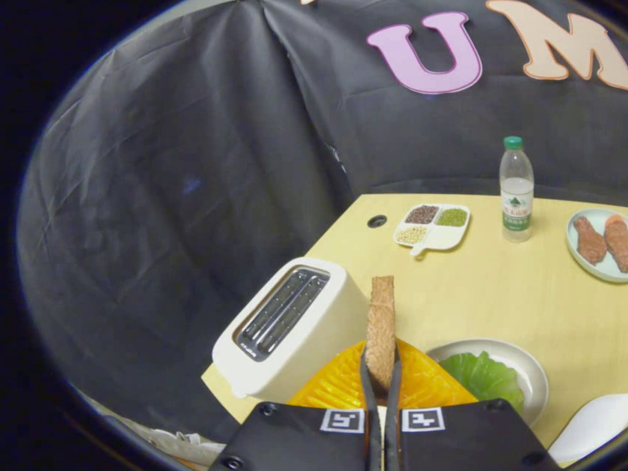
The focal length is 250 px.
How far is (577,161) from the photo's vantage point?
31.1 centimetres

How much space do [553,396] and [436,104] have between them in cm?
75.5

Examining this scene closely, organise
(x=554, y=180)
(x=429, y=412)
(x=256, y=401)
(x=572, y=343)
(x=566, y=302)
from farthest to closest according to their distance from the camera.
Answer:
(x=554, y=180)
(x=256, y=401)
(x=566, y=302)
(x=572, y=343)
(x=429, y=412)

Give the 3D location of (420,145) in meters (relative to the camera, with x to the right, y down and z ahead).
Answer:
(0.294, -0.311, 0.632)

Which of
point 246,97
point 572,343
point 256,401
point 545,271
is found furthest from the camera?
point 246,97

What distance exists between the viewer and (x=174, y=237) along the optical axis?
619mm

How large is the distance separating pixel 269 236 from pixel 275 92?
542 mm

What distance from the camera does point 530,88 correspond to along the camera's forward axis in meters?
0.292

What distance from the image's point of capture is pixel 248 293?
30.71 inches

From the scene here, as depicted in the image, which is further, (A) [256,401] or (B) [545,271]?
(A) [256,401]

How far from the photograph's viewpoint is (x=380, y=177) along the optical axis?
79.9 centimetres

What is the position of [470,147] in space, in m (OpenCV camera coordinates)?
(0.405, -0.291, 0.535)

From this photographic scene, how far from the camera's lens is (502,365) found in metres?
0.193

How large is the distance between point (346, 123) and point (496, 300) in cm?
71.2

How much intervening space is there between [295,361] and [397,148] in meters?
0.705

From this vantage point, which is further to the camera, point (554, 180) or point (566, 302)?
point (554, 180)

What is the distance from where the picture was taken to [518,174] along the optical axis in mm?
275

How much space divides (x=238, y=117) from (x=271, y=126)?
0.120m

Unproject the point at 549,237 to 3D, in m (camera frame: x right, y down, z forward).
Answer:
(0.442, -0.004, 0.311)

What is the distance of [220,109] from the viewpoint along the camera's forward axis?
2.038ft

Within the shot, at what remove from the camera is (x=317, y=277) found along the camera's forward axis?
301 mm

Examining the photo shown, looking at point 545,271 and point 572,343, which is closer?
point 572,343

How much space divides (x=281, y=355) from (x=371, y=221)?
491 mm
